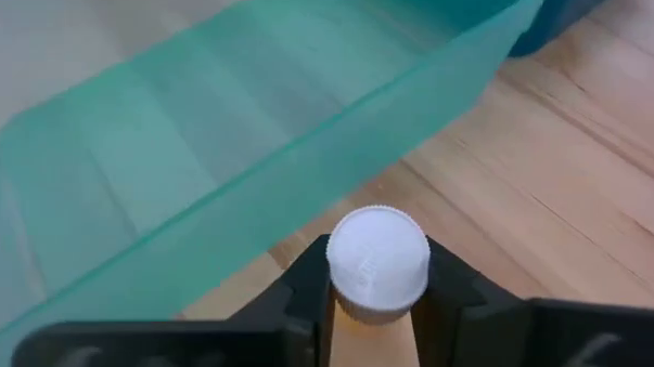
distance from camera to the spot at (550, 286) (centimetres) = 15.1
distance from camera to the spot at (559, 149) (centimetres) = 19.0
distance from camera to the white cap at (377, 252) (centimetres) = 8.3
